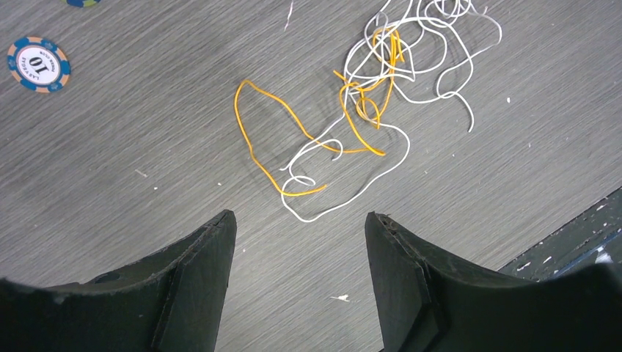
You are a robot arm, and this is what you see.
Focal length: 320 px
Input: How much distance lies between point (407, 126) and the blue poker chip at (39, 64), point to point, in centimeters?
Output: ~31.5 centimeters.
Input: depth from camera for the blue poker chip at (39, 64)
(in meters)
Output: ~0.240 meters.
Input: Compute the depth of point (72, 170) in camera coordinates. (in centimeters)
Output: ~26.6 centimeters.
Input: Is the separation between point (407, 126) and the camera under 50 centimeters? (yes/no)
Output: Yes.
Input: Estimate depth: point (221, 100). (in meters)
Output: ~0.275 meters.
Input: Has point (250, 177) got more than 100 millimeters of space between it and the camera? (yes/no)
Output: Yes.
